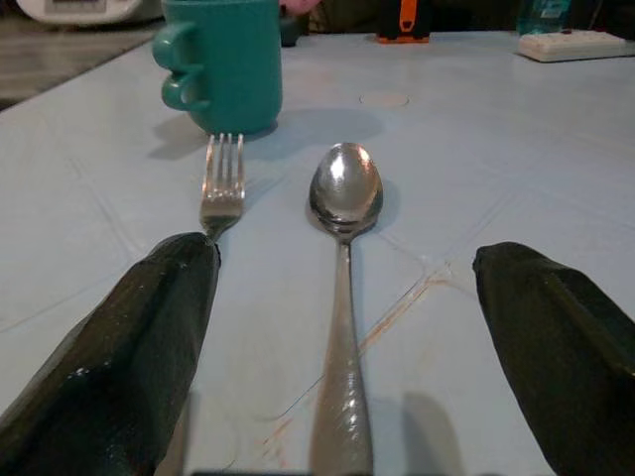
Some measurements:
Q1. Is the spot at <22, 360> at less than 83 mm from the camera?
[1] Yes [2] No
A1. [2] No

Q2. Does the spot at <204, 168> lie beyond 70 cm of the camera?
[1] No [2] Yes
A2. [1] No

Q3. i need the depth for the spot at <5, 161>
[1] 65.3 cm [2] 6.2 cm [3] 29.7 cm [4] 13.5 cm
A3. [3] 29.7 cm

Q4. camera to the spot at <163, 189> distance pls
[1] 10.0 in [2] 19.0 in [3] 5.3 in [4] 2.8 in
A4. [1] 10.0 in

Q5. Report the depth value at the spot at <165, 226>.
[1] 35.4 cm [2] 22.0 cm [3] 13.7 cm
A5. [2] 22.0 cm

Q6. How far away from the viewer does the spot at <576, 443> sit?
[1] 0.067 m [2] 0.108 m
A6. [1] 0.067 m

